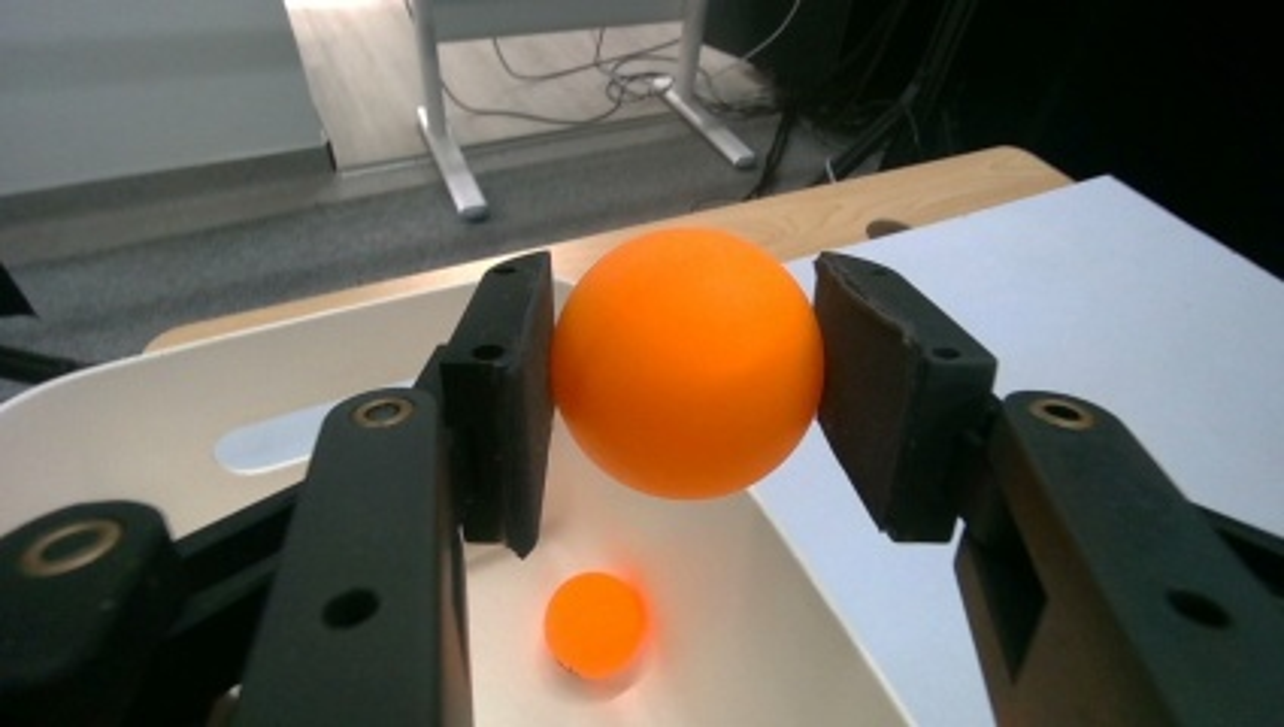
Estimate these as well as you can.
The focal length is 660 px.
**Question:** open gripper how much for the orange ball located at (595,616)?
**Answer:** 0.040 m

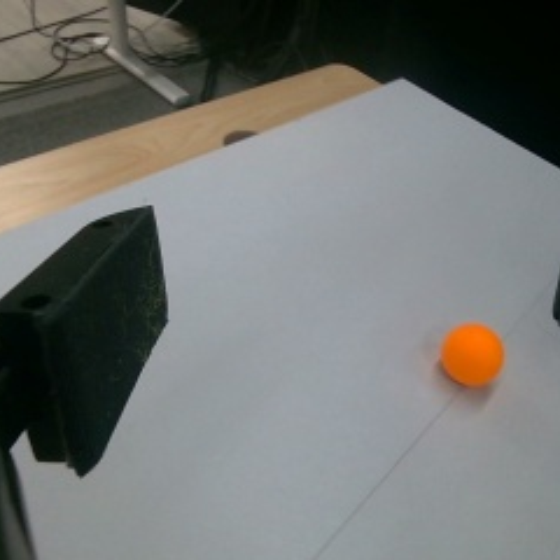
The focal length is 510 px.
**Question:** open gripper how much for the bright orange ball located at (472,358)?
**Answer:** 0.038 m

